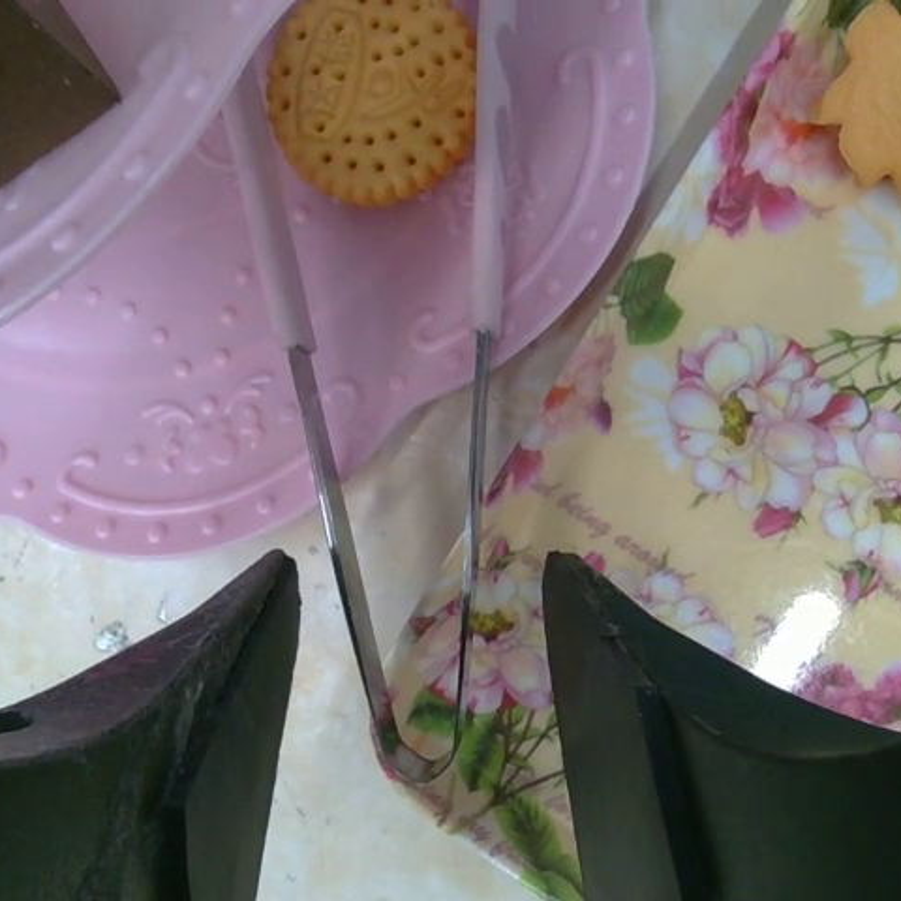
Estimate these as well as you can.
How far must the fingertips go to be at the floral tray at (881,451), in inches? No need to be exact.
Approximately 4 in
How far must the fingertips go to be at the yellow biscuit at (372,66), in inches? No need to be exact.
Approximately 4 in
